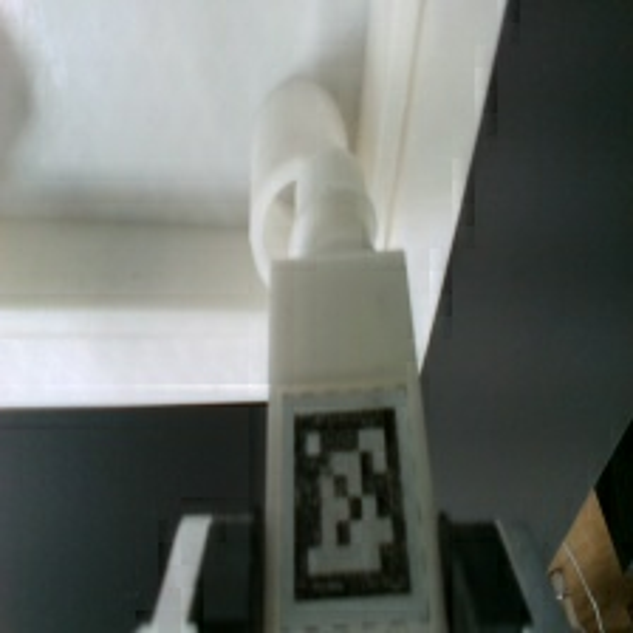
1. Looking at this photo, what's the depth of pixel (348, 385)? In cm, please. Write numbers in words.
Eight centimetres.
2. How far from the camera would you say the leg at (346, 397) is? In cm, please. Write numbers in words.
Eight centimetres.
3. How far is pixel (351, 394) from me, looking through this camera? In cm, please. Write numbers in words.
Eight centimetres.
